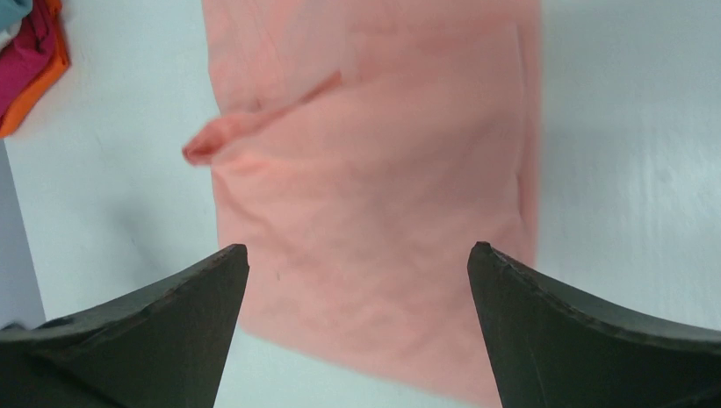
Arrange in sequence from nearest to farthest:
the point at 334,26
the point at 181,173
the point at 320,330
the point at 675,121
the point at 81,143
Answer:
the point at 675,121 → the point at 334,26 → the point at 320,330 → the point at 181,173 → the point at 81,143

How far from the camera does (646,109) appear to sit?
174 mm

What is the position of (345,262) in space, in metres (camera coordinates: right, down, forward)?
(-0.011, 0.041, 0.272)

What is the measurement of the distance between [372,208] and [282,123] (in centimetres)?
9.3

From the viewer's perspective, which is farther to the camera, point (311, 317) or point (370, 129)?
point (311, 317)

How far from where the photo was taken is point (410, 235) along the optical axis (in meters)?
0.24

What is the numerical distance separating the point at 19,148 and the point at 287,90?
1.569 ft

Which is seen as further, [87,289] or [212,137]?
[87,289]

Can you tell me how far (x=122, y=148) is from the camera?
385mm

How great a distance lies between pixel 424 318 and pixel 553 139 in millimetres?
135

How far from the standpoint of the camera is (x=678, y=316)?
0.598 feet

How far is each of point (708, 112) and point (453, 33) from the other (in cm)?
12.3

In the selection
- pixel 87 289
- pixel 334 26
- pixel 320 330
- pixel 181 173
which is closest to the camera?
pixel 334 26

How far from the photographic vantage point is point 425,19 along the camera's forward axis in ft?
0.70

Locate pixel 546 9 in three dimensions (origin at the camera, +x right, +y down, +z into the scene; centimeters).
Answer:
(9.1, -9.6, 18.5)

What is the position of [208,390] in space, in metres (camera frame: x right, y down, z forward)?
(-0.045, 0.055, 0.112)

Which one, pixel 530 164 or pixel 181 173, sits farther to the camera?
pixel 181 173

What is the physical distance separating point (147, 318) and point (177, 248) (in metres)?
0.31

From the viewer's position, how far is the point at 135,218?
15.39 inches

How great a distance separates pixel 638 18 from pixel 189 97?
1.021ft

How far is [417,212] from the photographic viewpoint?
0.784ft

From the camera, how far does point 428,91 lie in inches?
8.72

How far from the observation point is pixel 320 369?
0.30 m
